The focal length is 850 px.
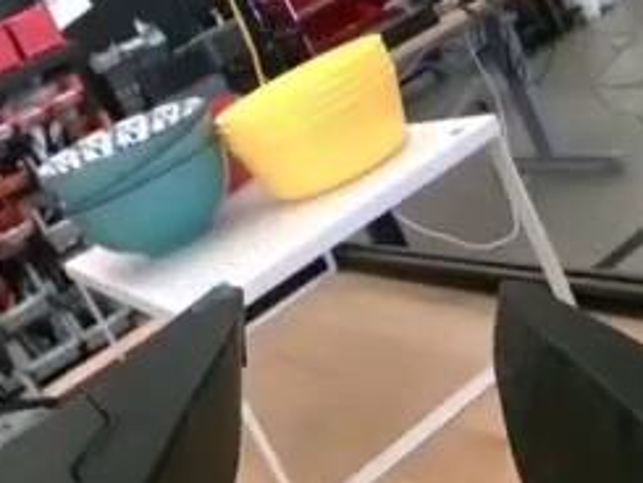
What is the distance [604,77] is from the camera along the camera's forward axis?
13.404 ft

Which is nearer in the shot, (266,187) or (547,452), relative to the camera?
(547,452)

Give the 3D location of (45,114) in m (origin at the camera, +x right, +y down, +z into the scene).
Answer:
(-0.772, -0.357, 2.318)

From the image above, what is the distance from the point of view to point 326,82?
48.6 centimetres

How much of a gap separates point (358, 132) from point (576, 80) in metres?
4.048

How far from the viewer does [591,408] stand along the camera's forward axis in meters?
0.080

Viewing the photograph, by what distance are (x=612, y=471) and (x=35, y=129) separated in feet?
7.839

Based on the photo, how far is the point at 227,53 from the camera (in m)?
3.355

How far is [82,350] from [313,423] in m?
1.917

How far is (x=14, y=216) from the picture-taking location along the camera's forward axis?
2355 mm

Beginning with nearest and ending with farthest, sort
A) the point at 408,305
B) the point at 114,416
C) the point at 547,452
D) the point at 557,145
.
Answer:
the point at 114,416 → the point at 547,452 → the point at 408,305 → the point at 557,145

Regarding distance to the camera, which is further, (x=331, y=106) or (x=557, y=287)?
(x=557, y=287)

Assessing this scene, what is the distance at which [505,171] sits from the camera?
0.511 m

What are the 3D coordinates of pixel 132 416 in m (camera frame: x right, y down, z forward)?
(-0.016, 0.014, 0.070)

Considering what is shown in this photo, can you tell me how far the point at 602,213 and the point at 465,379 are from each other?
241.7cm

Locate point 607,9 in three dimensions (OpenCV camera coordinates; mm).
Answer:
(1686, -1379, 5004)

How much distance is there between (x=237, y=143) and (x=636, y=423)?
0.467 metres

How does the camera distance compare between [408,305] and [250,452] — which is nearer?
[250,452]

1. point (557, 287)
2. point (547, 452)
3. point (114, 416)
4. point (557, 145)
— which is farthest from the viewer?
point (557, 145)

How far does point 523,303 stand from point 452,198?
3.529 m

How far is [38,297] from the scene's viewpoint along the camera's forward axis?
2.298 metres

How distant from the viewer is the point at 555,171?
3335 millimetres

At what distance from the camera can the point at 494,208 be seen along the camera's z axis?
328.2 cm
